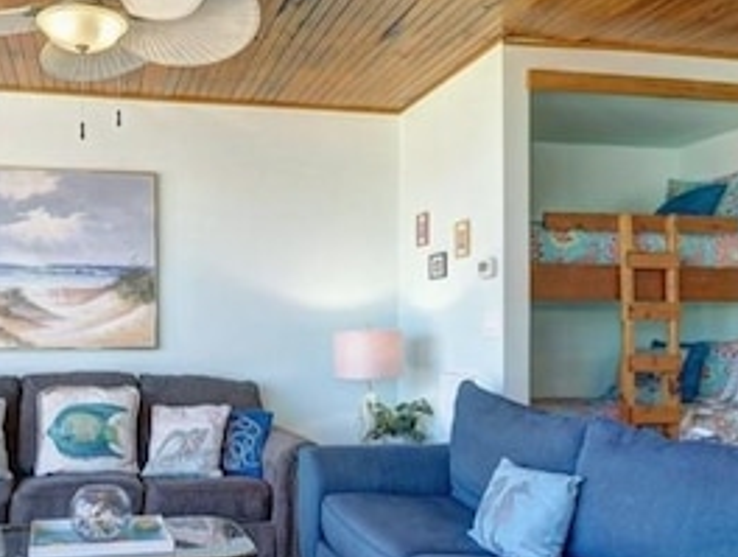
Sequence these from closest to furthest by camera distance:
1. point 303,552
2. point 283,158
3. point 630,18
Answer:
1. point 303,552
2. point 630,18
3. point 283,158

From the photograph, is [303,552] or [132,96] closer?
[303,552]

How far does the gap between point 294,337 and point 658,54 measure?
7.55 feet

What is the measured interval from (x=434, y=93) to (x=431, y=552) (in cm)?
277

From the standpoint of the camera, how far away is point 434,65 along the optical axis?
400 centimetres

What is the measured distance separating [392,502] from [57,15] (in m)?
2.10

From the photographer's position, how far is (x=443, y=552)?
2.32 metres

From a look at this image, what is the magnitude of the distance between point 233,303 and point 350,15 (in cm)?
172

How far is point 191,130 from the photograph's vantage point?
13.8ft

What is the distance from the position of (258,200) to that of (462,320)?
4.57 feet

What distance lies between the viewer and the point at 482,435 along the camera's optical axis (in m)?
2.94

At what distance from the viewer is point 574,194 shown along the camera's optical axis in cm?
492

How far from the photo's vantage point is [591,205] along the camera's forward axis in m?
4.93

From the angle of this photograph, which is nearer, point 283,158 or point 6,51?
point 6,51

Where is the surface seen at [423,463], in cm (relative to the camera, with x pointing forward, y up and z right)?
(314, -80, 20)

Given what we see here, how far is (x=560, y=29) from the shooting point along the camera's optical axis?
366cm

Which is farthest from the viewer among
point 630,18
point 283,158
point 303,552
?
point 283,158

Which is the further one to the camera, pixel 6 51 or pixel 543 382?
pixel 543 382

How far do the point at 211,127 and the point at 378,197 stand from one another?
111 cm

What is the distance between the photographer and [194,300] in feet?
13.5

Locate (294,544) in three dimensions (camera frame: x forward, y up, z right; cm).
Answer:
(323, -123, -36)

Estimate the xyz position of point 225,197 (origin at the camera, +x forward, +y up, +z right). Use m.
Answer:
(4.25, 0.47, -0.89)

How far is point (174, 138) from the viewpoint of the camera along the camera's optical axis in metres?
4.16
